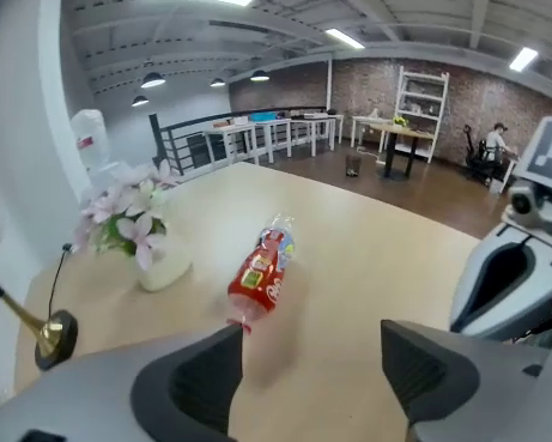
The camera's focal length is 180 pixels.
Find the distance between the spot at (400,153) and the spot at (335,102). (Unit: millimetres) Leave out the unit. 2330
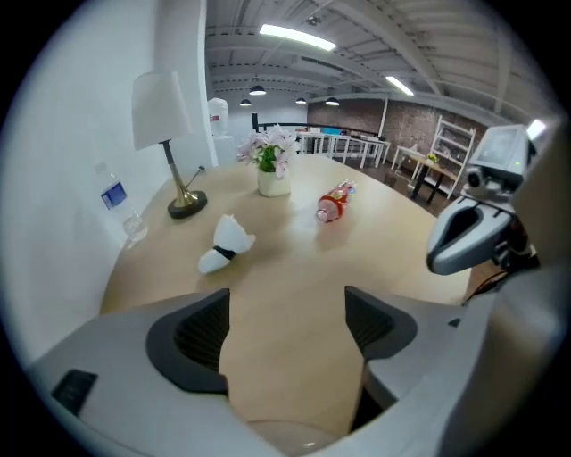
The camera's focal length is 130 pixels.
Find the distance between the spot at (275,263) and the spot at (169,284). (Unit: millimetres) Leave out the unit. 205
